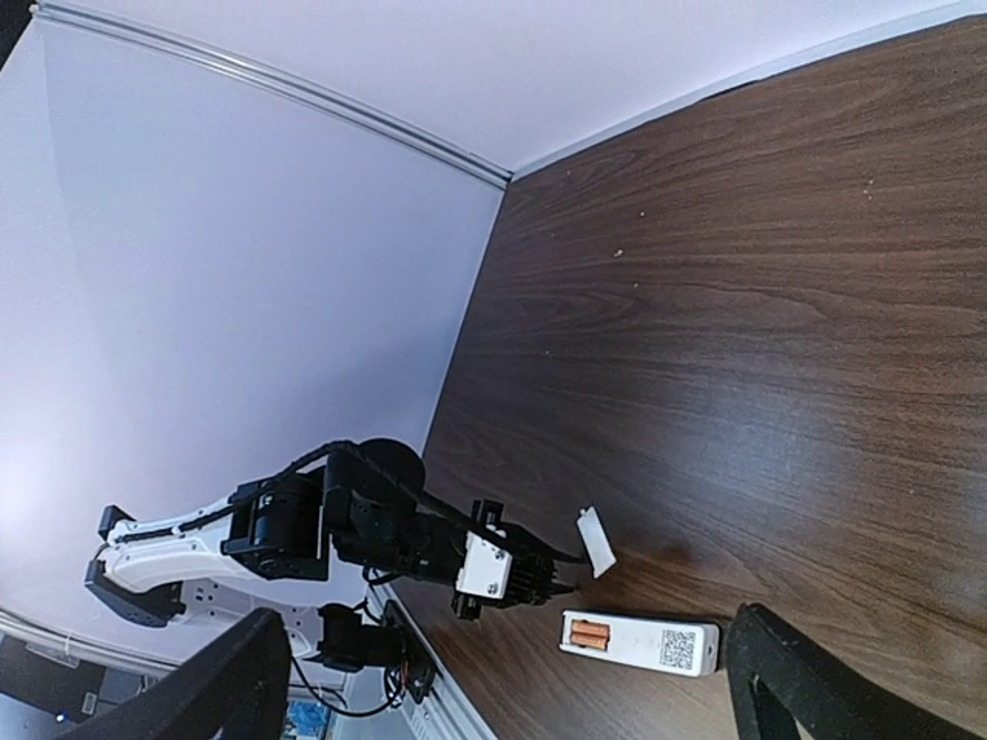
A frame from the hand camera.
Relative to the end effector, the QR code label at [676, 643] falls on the right.
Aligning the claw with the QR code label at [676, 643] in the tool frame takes 116 millimetres right and 206 millimetres down.
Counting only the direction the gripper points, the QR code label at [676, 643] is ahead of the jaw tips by 143 millimetres.
